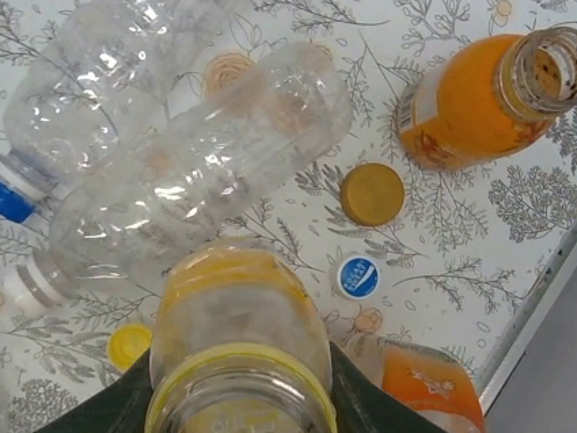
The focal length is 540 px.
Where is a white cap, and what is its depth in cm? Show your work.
Pixel: (18, 289)
Endpoints: (12, 268), (47, 310)
Span in the image = sqrt((47 - 12)^2 + (310 - 268)^2) = 55 px
Real span: about 2.9 cm
Depth = focal length * real span / span in the image = 540 * 2.9 / 55 = 28.5 cm
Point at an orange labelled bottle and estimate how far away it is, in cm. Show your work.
Pixel: (486, 105)
Endpoints: (469, 46), (526, 145)
Span in the image = sqrt((526 - 469)^2 + (145 - 46)^2) = 114 px
Real span: about 5.9 cm
Depth = focal length * real span / span in the image = 540 * 5.9 / 114 = 27.9 cm
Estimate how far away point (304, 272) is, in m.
0.346
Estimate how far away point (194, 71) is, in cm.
32.8
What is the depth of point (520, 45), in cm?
24.6
